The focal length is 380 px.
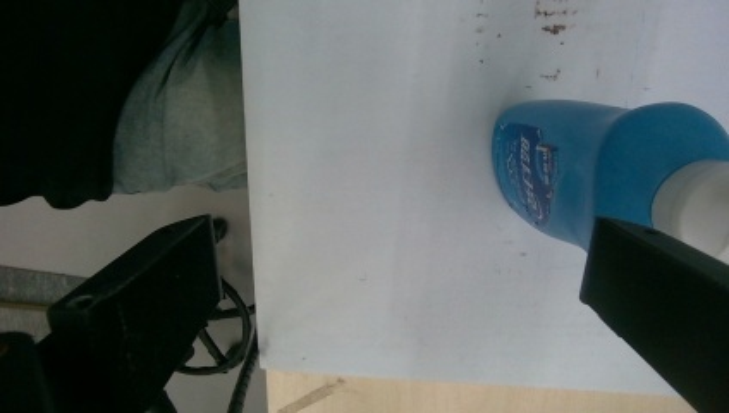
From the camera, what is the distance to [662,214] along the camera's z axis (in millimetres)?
118

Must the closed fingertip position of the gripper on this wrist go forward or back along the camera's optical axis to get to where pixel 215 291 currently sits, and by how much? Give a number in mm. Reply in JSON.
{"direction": "back", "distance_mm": 20}

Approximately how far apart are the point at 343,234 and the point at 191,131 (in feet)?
0.656

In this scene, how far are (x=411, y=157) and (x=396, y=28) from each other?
0.320ft

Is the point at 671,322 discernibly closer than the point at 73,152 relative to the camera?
Yes

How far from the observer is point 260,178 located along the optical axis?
0.311 metres

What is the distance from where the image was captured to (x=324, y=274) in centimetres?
32.9

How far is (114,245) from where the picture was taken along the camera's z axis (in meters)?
1.106

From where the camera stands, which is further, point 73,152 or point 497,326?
point 73,152

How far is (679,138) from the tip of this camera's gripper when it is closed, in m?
0.112

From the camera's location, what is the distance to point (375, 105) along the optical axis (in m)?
0.293

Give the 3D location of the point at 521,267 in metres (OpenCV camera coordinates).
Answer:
(0.134, 0.052, 0.317)

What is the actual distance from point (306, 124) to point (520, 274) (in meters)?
0.218

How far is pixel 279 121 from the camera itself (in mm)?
300

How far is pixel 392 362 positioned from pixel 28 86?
0.396m

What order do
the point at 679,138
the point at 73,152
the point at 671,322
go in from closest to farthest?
1. the point at 671,322
2. the point at 679,138
3. the point at 73,152

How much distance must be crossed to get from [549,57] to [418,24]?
0.329 ft

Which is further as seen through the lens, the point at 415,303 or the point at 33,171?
the point at 33,171

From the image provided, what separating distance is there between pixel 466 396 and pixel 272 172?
0.273 meters

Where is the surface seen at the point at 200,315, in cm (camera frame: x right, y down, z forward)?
(-3.8, 2.5, 8.6)

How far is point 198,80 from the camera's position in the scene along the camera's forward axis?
384 mm

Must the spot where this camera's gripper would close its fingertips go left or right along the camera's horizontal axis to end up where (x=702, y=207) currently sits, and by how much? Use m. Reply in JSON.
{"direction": "right", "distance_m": 0.097}

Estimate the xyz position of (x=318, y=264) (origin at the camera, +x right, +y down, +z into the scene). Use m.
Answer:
(-0.039, 0.051, 0.327)

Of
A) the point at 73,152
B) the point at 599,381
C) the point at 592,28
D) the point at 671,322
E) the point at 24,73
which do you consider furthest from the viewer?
the point at 73,152

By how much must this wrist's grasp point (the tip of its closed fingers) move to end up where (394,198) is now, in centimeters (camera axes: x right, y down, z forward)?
(1.7, -1.3, 19.7)

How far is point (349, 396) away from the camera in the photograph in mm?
359

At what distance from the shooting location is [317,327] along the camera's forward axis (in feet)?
1.123
